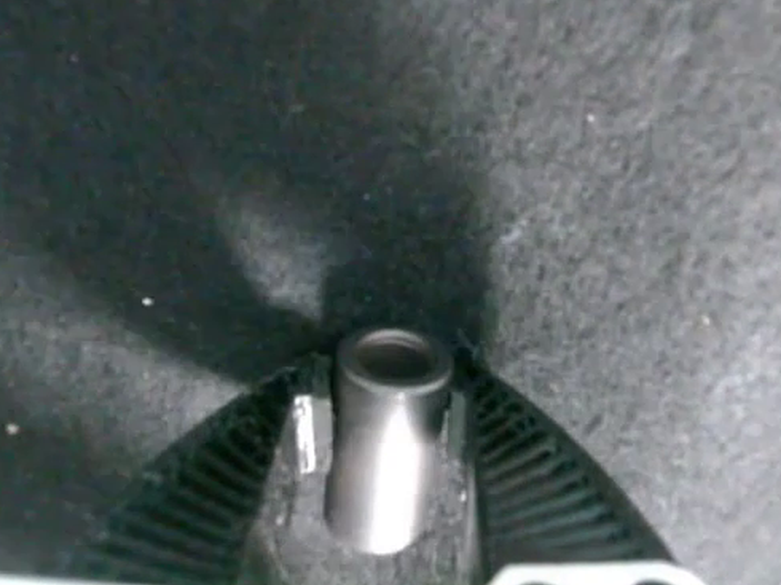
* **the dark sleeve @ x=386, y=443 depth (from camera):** 4.6 inches
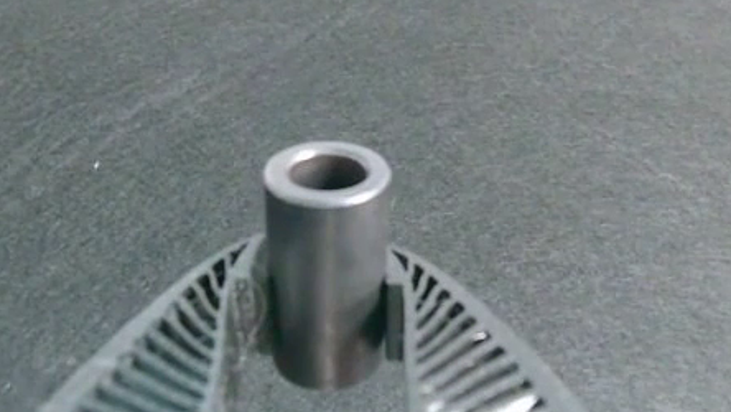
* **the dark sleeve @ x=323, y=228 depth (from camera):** 4.4 inches
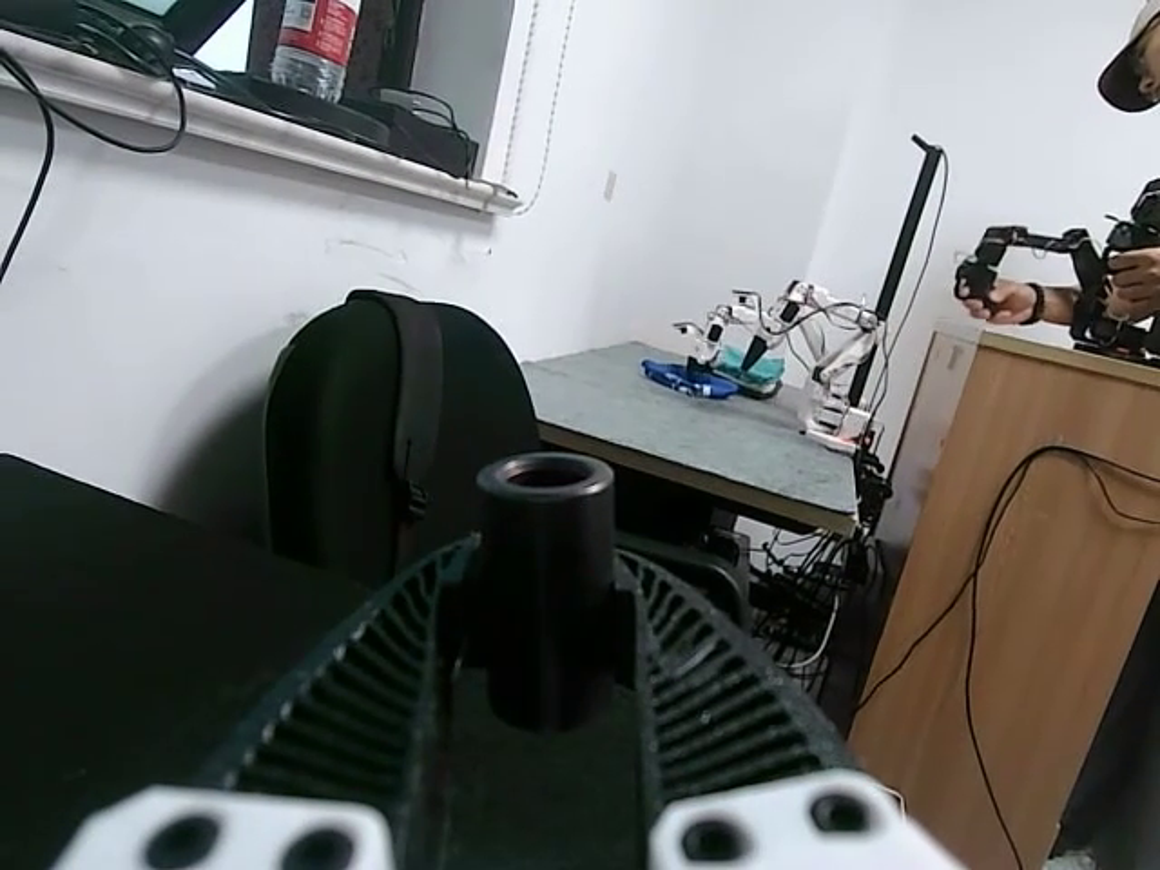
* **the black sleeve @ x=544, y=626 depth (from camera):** 4.6 inches
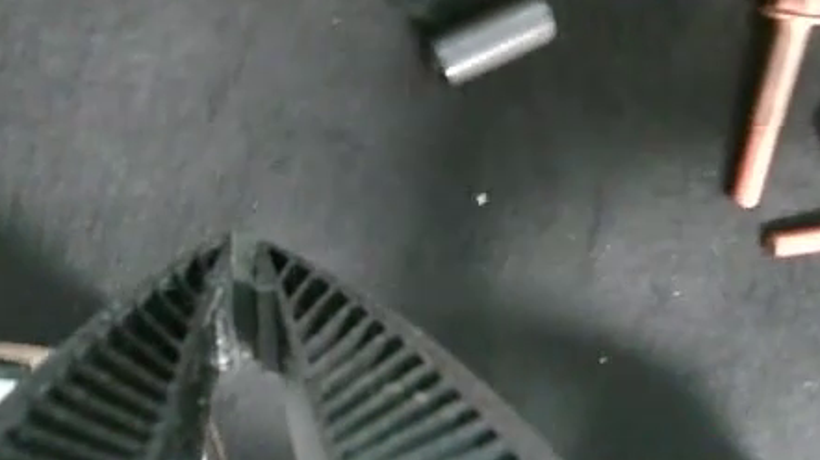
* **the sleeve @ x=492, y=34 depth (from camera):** 9.8 inches
